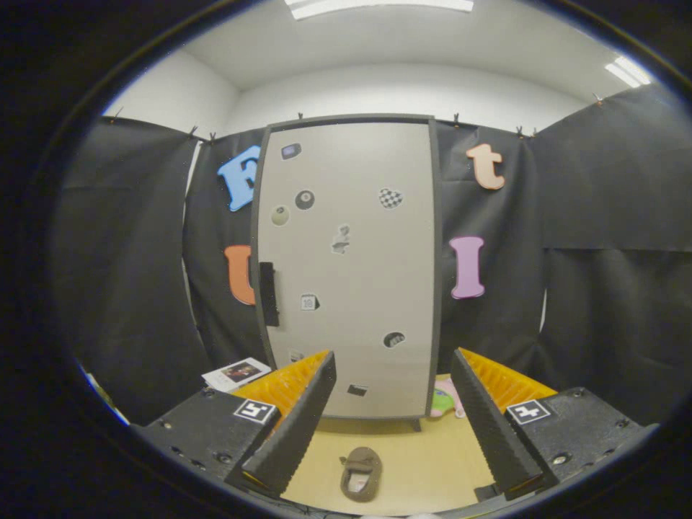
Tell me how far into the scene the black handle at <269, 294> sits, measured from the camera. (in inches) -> From where the picture was taken, the black handle at <269, 294> is about 19.3 in away.
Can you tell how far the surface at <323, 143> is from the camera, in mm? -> From where the picture was taken, the surface at <323, 143> is about 468 mm away.
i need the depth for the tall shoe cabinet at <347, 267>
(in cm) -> Measured from the camera, the tall shoe cabinet at <347, 267> is 46.4 cm away.
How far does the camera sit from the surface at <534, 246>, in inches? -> The camera is separated from the surface at <534, 246> by 34.7 in.
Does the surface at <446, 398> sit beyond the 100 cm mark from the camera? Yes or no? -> No.
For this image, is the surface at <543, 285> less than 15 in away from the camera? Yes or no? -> No.
